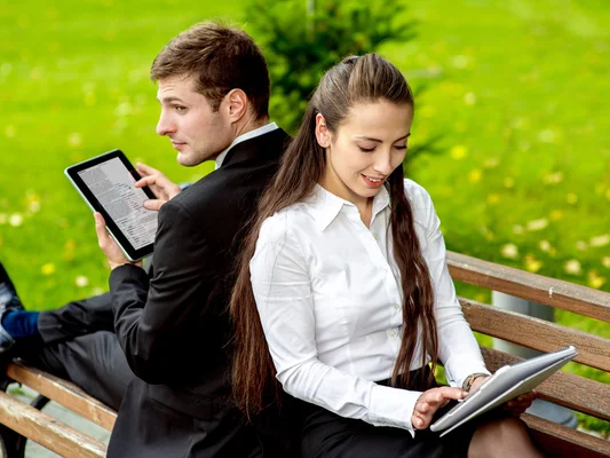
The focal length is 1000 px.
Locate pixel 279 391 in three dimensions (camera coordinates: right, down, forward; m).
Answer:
(-0.07, 0.47, 2.90)

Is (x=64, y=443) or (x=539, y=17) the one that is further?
(x=539, y=17)

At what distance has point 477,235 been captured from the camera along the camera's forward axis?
6.77 meters

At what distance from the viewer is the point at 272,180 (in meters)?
2.90

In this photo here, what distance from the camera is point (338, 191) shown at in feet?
9.39

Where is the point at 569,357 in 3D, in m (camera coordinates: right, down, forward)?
(0.62, 0.30, 2.37)

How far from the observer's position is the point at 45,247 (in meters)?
7.03

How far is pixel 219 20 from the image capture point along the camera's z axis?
3182 millimetres

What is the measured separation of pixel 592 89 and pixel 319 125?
8.00m

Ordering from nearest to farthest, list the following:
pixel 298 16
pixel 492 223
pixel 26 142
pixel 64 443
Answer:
1. pixel 64 443
2. pixel 298 16
3. pixel 492 223
4. pixel 26 142

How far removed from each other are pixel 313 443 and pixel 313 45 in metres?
3.40

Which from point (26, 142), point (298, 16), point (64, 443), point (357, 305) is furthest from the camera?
point (26, 142)

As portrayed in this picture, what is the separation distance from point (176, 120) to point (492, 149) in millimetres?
5902

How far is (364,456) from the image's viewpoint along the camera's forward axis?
8.72 feet

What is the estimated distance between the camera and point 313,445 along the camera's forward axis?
2795mm

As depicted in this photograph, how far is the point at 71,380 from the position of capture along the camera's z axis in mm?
3746

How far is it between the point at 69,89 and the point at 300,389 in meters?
9.34

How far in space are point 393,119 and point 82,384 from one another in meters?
1.65

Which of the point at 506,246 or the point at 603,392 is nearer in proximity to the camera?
the point at 603,392

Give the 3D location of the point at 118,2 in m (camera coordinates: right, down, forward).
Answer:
(-3.06, -3.71, 16.39)

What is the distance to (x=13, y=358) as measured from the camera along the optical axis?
12.8ft

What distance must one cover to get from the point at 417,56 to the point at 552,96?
2.19 meters
